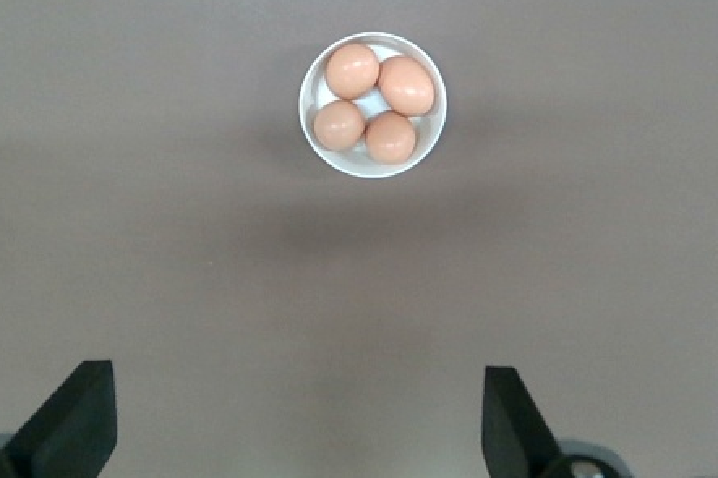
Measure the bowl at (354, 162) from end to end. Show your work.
True size: about 12.2 cm
Endpoints: (299, 105), (446, 105)
Size in the image = 446 - 299 = 147 px
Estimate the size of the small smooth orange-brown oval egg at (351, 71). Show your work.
True size: about 4.6 cm
Endpoints: (332, 91), (372, 51)
Size in the image = sqrt((372 - 332)^2 + (91 - 51)^2) = 57 px
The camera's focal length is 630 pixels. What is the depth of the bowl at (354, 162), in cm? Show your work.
Distance from the camera = focal length * true size / size in the image = 630 * 12.2 / 147 = 52.3 cm
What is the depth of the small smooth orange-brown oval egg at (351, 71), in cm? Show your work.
Distance from the camera = focal length * true size / size in the image = 630 * 4.6 / 57 = 50.8 cm
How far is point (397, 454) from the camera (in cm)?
63.7
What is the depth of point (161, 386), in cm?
61.7
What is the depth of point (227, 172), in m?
0.569
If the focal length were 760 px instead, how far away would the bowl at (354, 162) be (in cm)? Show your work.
Distance from the camera = focal length * true size / size in the image = 760 * 12.2 / 147 = 63.1 cm
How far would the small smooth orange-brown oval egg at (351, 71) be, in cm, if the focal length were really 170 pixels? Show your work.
Distance from the camera = focal length * true size / size in the image = 170 * 4.6 / 57 = 13.7 cm
